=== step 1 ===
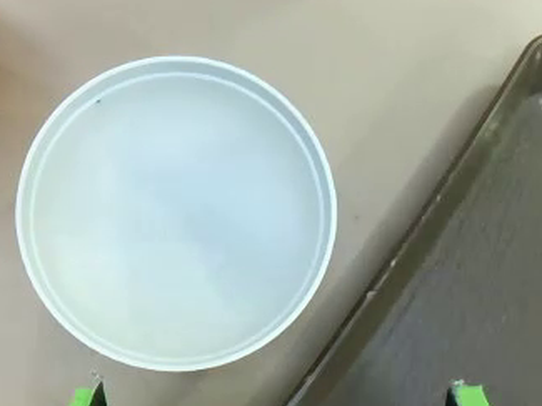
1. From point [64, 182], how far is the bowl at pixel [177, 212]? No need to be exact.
5cm
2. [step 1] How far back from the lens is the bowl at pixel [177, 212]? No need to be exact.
25cm
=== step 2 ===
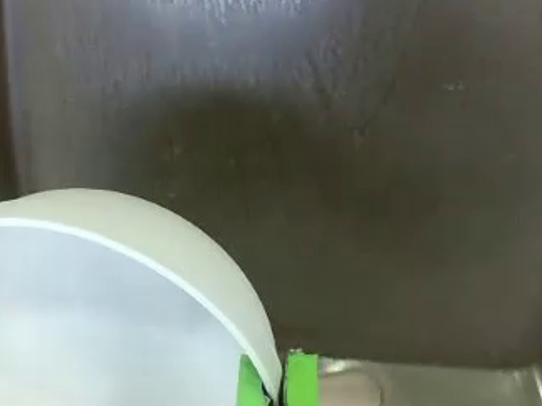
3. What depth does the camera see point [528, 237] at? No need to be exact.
24cm
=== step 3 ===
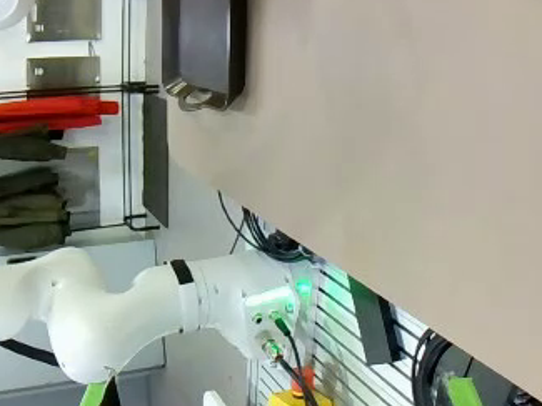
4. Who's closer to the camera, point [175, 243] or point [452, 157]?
point [452, 157]
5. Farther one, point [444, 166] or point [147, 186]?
point [147, 186]
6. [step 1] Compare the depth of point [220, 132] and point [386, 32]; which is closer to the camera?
point [220, 132]
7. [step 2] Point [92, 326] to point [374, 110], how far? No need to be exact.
13cm
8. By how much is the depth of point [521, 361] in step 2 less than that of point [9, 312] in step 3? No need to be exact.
52cm
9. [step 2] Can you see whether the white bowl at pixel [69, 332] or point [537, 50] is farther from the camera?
point [537, 50]
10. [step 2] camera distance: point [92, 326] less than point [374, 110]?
yes
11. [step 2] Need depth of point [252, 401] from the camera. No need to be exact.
12cm
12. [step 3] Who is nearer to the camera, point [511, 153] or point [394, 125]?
point [511, 153]
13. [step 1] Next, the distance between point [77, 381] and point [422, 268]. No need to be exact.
16cm
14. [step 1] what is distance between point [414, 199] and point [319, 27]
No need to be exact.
9cm
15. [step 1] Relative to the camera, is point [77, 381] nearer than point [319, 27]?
yes
